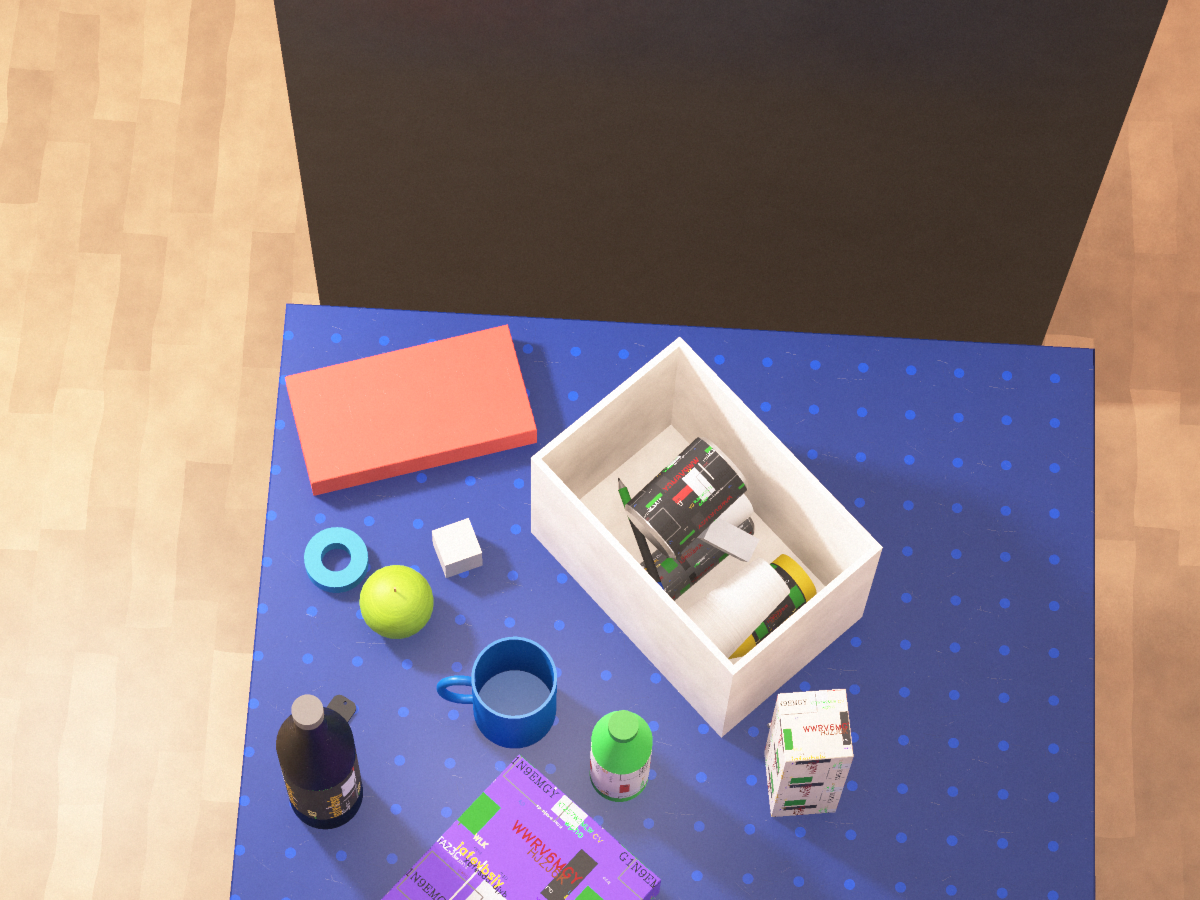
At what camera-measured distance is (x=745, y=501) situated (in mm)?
3418

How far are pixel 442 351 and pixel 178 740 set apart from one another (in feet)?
2.759

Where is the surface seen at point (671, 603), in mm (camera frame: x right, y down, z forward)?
(70, 151, 3241)

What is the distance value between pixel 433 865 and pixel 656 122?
2.809 ft

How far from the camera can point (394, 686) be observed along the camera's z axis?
11.267ft

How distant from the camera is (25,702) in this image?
4.142 metres

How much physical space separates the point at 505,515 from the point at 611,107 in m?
0.459

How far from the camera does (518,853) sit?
10.875 ft

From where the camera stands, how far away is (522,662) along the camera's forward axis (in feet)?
11.190

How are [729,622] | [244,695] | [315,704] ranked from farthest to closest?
[244,695] → [729,622] → [315,704]

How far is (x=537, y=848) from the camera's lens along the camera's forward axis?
3.317 meters

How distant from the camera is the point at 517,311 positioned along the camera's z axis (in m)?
4.100

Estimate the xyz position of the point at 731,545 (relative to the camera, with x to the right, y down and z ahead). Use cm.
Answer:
(13.5, 9.8, 338.4)

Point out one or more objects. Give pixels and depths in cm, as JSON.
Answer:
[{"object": "pen", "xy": [640, 538], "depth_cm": 342.1}, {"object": "can", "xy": [686, 497], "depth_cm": 332.6}]

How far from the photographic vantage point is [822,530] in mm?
3360

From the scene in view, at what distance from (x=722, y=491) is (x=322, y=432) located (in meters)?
0.450

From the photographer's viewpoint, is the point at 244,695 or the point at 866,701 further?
the point at 244,695

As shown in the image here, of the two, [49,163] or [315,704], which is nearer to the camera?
[315,704]
